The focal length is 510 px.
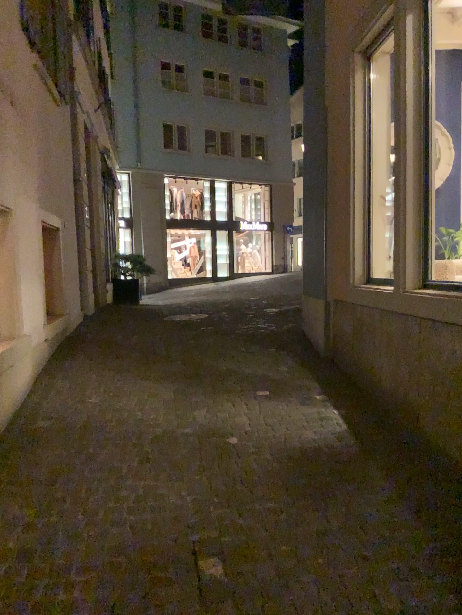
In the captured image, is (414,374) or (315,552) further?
(414,374)

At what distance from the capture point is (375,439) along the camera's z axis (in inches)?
128

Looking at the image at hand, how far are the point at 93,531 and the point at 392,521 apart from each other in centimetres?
138

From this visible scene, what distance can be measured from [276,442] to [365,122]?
9.33 ft

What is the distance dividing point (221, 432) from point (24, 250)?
2.26 m

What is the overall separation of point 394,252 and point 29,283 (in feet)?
9.82

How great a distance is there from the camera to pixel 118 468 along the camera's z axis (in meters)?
2.92

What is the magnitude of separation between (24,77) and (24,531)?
12.0 feet

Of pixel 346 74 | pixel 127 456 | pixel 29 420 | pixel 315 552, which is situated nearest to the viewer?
pixel 315 552

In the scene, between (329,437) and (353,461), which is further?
(329,437)

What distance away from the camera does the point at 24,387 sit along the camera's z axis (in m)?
3.99

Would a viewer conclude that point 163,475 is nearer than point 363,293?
Yes

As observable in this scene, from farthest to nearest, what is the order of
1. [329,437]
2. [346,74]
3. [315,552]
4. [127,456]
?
[346,74]
[329,437]
[127,456]
[315,552]

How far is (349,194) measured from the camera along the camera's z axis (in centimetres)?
461

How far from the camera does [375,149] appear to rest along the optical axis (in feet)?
14.4

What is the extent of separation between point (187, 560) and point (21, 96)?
3.78 meters

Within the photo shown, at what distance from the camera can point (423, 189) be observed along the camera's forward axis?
342 cm

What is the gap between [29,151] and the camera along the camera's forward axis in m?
4.42

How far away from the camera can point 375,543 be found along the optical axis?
7.31 feet

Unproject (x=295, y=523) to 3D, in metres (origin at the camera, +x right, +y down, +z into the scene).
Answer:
(0.31, 1.05, 2.40)

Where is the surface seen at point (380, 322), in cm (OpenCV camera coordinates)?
(112, 16, 379)

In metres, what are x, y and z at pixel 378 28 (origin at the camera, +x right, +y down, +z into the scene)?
(1.08, -2.00, 3.75)

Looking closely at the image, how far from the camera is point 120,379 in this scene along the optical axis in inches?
181
